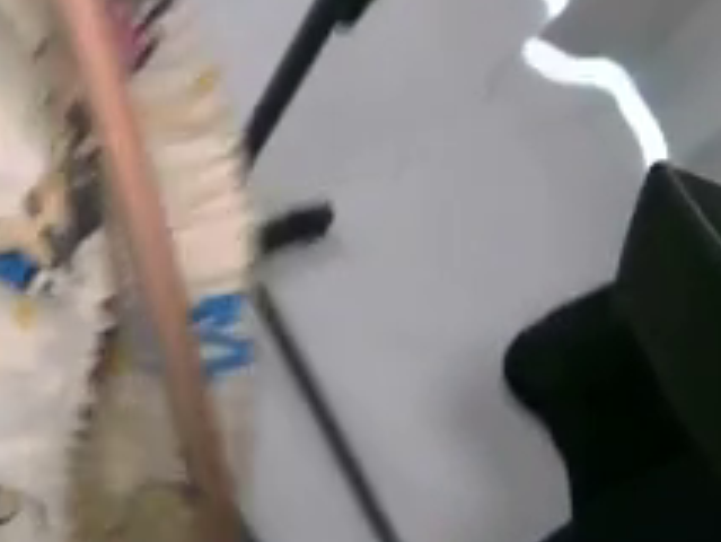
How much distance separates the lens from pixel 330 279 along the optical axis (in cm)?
129.7

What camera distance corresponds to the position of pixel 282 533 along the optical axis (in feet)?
3.744

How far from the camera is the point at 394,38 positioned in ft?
4.926

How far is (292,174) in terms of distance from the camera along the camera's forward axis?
1341 mm

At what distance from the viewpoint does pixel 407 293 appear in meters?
1.333

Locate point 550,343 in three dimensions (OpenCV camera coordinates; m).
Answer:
(0.137, 0.054, 0.866)

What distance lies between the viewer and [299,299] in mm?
1268

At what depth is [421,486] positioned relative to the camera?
1.230 meters

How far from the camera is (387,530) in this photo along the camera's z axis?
1.188m

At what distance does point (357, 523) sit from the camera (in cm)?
117.9
